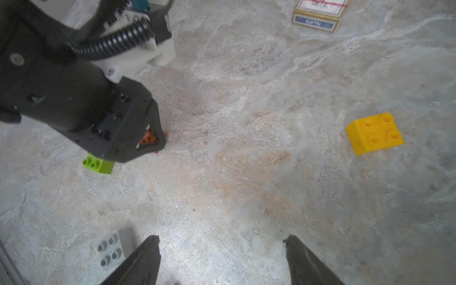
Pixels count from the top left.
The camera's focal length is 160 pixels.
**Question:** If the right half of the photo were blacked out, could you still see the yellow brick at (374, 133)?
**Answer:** no

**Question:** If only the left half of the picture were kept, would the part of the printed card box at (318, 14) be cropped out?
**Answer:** yes

